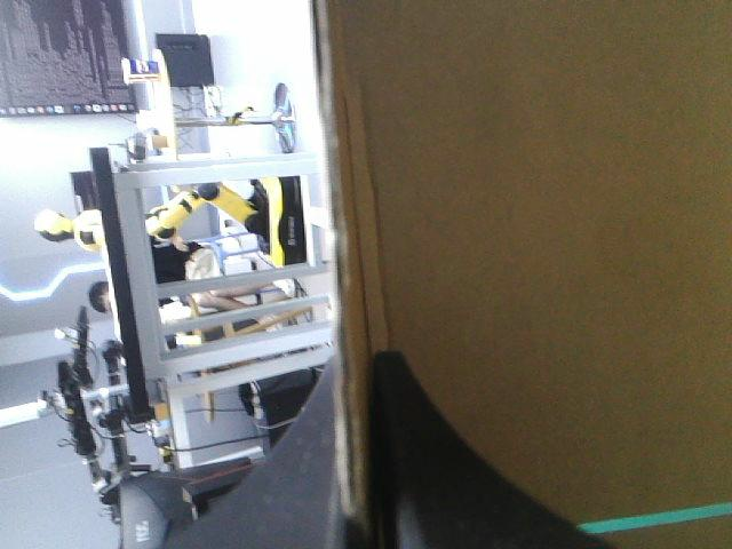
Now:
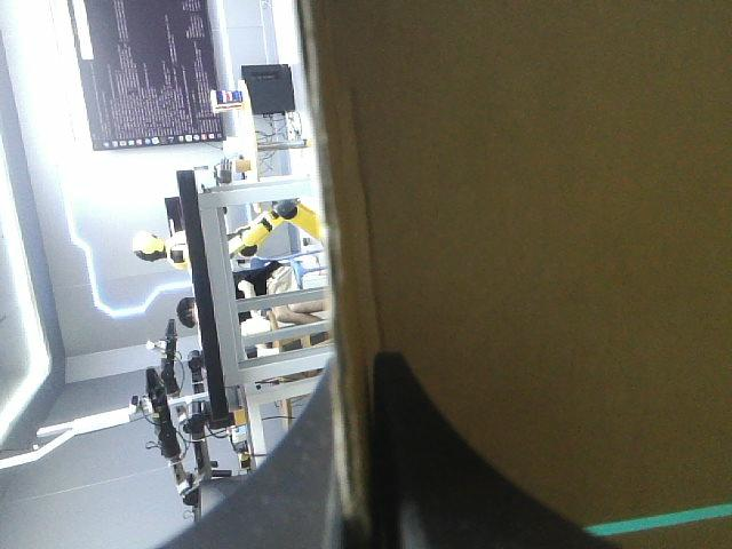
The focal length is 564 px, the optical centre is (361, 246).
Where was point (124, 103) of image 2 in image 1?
[22, 66]
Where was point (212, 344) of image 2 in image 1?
[130, 334]
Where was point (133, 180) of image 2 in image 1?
[34, 152]
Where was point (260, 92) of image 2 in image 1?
[177, 63]
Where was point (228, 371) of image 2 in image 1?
[148, 362]
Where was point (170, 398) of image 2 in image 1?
[84, 391]
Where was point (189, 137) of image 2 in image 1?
[97, 107]
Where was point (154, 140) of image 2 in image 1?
[58, 108]
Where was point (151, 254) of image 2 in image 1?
[58, 234]
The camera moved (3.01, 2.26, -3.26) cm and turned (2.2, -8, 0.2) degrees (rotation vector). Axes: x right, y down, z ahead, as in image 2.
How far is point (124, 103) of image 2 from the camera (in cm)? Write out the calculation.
Match in image 1: (22, 66)
Lens distortion: small
Without the rotation = (22, 66) rotated by (-2.2, 8, -0.2) degrees = (124, 102)
Shift in y = 102 − 103 = -1 px, too small to triangulate
Estimated depth ≈ 454.5 cm
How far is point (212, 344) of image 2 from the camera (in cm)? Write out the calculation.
Match in image 1: (130, 334)
Lens distortion: small
Without the rotation = (130, 334) rotated by (-2.2, 8, -0.2) degrees = (217, 352)
Shift in y = 352 − 344 = 8 px, too small to triangulate
Estimated depth ≈ 178.8 cm
